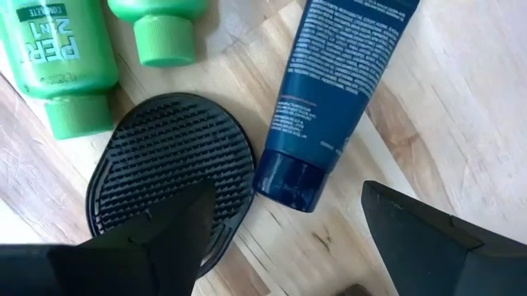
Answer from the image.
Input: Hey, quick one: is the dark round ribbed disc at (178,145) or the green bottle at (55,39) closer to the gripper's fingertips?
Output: The dark round ribbed disc
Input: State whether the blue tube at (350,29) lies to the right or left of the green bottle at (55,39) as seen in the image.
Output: Right
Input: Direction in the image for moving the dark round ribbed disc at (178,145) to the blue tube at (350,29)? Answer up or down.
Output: Up
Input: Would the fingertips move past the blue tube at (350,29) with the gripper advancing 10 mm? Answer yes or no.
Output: No
